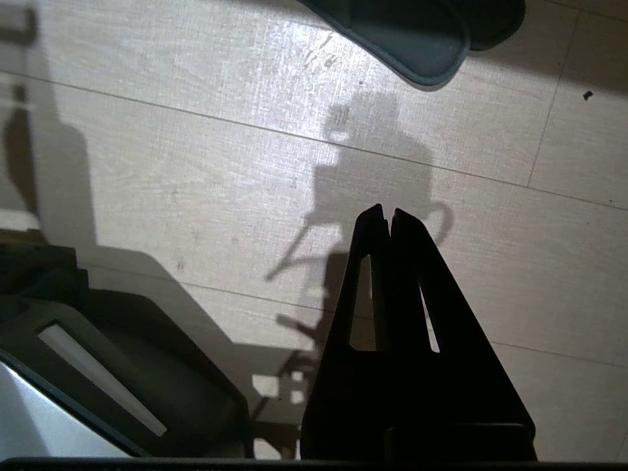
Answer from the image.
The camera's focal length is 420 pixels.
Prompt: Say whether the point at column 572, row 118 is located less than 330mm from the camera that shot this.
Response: No.

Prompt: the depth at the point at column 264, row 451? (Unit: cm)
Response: 56.4cm.

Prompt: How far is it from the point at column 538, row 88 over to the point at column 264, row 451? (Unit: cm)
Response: 56.1cm.

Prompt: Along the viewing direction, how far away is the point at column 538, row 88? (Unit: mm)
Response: 444mm.

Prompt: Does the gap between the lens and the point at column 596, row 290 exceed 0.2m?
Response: Yes.

